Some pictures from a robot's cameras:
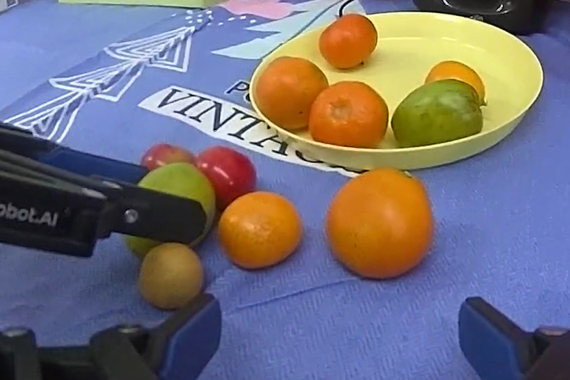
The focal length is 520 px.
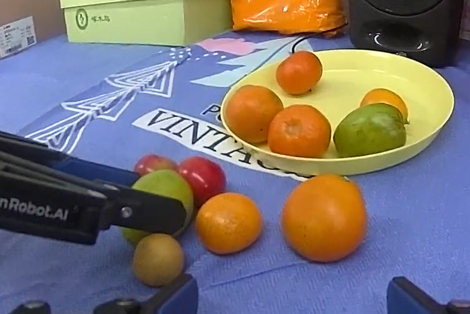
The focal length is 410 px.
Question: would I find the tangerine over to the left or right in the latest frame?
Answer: right

